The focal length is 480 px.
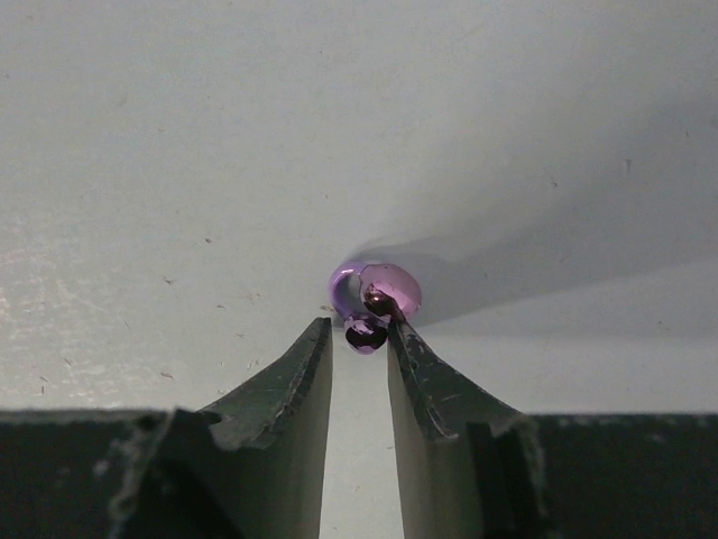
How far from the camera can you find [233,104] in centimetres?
13.1

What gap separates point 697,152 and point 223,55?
0.13 metres

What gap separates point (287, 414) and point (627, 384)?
13.2 centimetres

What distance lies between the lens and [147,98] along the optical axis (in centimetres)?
13.1

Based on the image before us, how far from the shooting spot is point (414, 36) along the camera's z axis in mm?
122

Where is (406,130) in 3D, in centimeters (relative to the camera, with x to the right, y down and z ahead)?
(1.3, -3.8, 13.1)

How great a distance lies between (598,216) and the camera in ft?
0.45

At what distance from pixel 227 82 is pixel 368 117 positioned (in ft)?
0.13

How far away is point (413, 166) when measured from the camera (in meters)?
0.14

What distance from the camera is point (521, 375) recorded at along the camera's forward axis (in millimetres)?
160

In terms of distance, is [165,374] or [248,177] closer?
[248,177]

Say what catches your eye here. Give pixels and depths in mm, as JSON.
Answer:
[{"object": "purple earbud", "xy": [381, 292], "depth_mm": 144}]

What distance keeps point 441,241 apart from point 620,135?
56mm

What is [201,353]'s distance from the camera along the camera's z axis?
0.16 meters

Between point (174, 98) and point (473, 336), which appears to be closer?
point (174, 98)

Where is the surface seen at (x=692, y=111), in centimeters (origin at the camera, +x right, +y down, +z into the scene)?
(8.8, -4.2, 12.6)

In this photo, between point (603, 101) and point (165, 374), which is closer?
point (603, 101)

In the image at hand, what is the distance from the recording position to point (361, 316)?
0.488 feet
